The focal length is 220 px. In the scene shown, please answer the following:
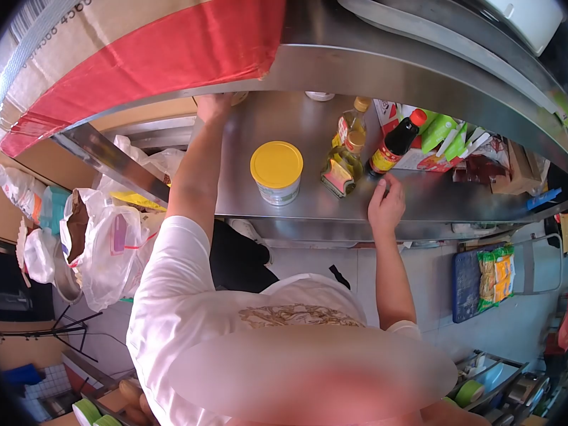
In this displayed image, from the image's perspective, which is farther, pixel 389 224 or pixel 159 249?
pixel 389 224

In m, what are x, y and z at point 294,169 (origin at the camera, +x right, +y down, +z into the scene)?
(0.021, -0.084, 0.415)

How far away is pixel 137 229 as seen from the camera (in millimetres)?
548

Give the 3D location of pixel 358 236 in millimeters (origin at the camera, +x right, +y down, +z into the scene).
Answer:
(349, 110, 978)

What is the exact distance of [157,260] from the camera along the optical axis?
9.97 inches

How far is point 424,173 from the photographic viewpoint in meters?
0.558

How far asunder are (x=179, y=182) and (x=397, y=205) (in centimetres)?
45.1

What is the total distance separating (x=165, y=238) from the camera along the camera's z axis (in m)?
0.277

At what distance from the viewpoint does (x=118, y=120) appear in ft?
2.558

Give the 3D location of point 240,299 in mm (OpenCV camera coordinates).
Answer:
(-84, 166, 392)

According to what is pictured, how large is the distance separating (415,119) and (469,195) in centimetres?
53.9

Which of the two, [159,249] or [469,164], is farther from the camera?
[469,164]

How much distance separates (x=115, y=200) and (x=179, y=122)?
43.7 centimetres

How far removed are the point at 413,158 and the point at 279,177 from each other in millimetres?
354

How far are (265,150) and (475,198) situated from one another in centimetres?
79.3

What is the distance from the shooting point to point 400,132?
1.253ft

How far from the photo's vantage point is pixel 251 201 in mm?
666

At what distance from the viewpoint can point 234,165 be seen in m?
0.664

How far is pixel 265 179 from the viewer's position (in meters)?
0.412

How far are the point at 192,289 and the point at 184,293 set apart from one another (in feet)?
0.051
